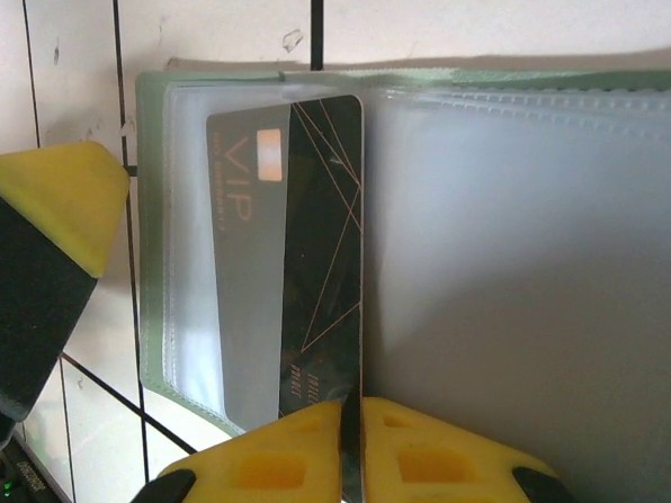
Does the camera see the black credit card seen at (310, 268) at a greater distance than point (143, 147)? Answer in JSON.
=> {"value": false}
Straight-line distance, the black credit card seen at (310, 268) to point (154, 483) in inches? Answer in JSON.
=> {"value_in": 2.1}
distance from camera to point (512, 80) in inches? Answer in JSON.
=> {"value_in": 2.8}
